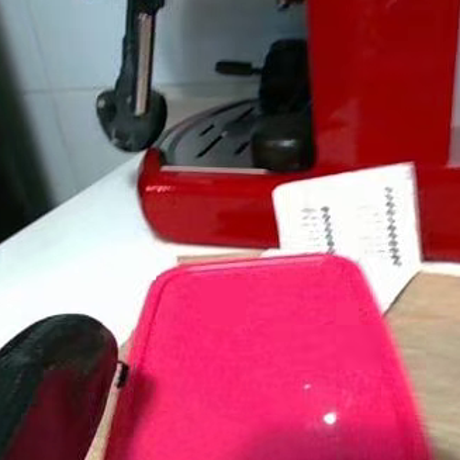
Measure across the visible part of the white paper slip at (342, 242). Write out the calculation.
Actual size ≈ 7.3 cm
Endpoints: (278, 248), (420, 236)
Size in pixels = √((420 - 278)² + (248 - 236)²) = 143 px
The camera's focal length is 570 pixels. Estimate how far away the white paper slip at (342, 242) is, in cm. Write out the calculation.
Distance = focal length · actual size / size in pixels = 570 · 7.3 / 143 = 29.1 cm
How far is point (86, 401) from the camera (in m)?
0.089
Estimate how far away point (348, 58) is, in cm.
25.5
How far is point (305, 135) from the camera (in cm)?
30.0
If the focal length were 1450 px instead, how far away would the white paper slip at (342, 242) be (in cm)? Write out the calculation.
Distance = focal length · actual size / size in pixels = 1450 · 7.3 / 143 = 74.0 cm
